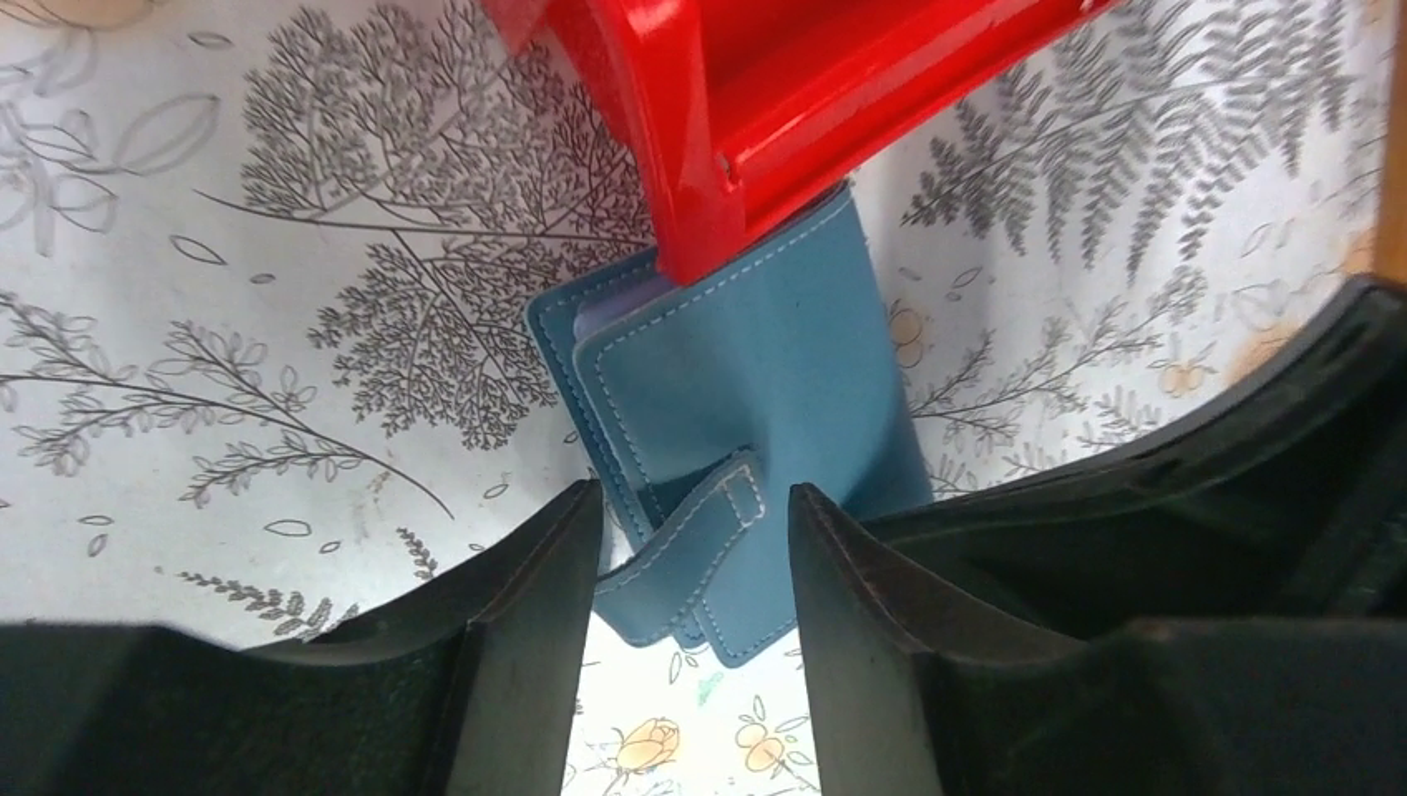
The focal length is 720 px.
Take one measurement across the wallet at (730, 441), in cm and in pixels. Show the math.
Physical size ≈ 7.6 cm
Edge pixels: (598, 474), (905, 398)
Size in pixels = √((905 − 598)² + (474 − 398)²) = 316 px
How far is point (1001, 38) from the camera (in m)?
0.14
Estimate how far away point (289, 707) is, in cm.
4.4
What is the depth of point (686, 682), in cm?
20.0
